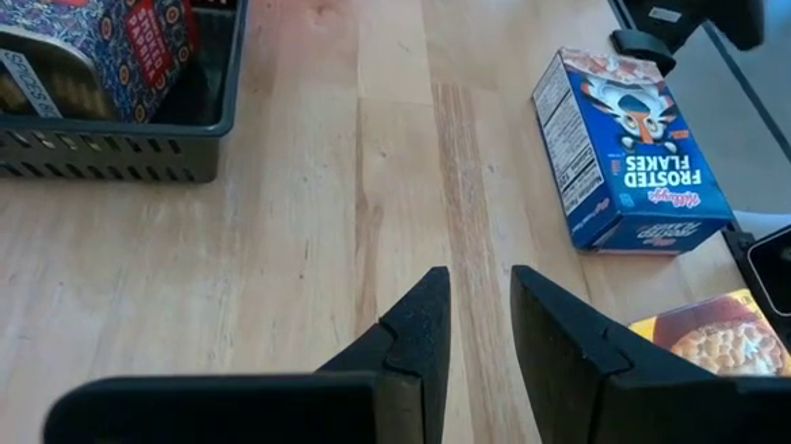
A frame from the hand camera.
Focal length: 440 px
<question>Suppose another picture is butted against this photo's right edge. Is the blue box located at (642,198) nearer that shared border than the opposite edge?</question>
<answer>Yes</answer>
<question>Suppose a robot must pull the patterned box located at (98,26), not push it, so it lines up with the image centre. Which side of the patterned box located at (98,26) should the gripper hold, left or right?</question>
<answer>Right</answer>
